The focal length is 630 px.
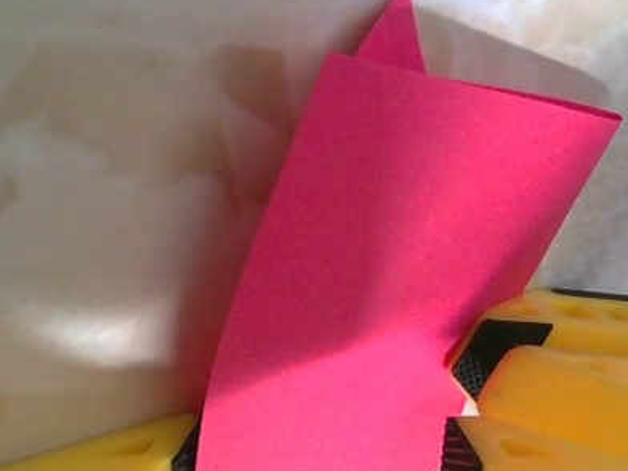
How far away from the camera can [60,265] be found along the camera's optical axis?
0.07 metres

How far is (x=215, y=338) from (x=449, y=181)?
4.1 centimetres

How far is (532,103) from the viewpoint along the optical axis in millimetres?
100

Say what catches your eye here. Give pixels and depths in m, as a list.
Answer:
- pink paper [382, 305]: 0.102 m

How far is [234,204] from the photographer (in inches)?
3.02

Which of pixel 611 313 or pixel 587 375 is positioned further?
pixel 611 313

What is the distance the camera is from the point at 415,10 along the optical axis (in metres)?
0.08

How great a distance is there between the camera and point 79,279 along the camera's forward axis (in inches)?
2.67

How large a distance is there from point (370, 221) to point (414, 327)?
3.2 cm

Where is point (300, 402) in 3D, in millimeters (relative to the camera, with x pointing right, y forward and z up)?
(-2, 101, -26)

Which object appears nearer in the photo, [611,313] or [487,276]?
[487,276]

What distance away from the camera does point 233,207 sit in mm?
77

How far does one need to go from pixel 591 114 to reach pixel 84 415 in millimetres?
102

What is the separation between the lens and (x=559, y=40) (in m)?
0.10

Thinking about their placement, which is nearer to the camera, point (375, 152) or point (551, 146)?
point (375, 152)

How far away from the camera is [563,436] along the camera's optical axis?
10.4cm

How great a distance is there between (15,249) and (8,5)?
0.02m

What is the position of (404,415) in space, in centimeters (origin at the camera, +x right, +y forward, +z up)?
(1.8, 12.9, -3.7)
